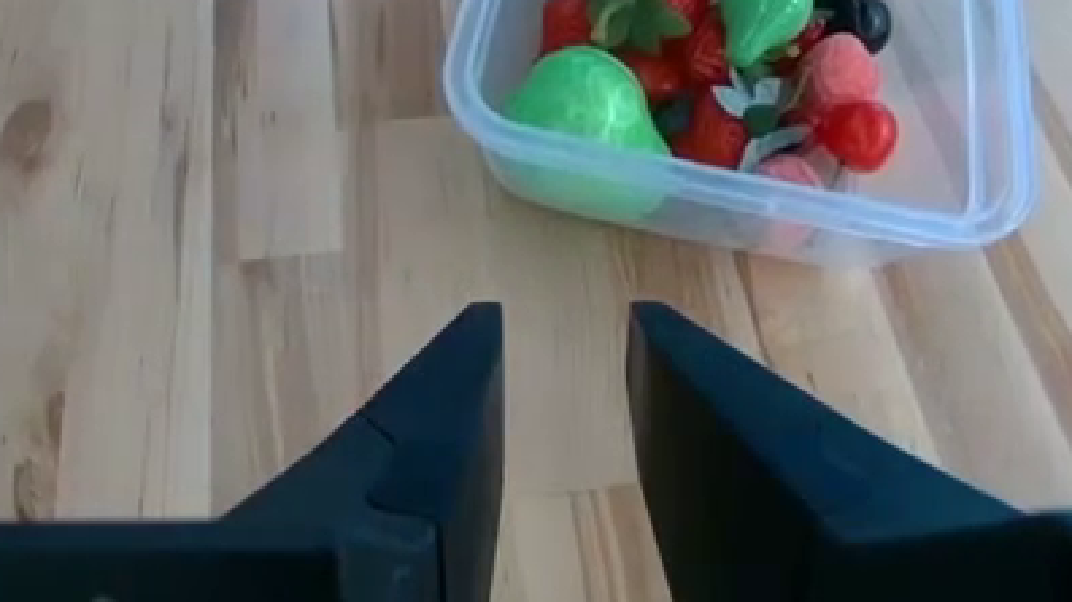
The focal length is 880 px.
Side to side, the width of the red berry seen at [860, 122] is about 0.028 meters.
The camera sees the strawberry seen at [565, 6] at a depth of 0.318 meters.
